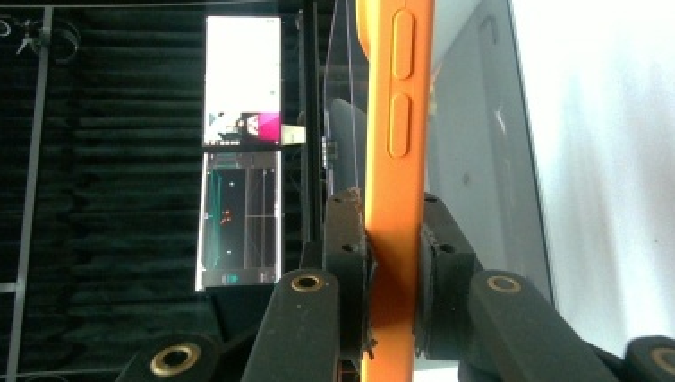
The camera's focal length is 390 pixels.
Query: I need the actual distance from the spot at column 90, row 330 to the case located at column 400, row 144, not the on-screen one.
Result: They're about 2314 millimeters apart.
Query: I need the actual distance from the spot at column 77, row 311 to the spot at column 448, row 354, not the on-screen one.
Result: They're about 2330 millimeters apart.
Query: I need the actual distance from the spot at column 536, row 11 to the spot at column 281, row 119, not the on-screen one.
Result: They're about 1671 millimeters apart.
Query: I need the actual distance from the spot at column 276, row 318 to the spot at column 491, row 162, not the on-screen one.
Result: They're about 221 millimeters apart.
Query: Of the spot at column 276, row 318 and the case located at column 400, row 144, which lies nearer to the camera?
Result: the spot at column 276, row 318
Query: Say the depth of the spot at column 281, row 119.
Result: The camera is 1819 millimeters from the spot at column 281, row 119.
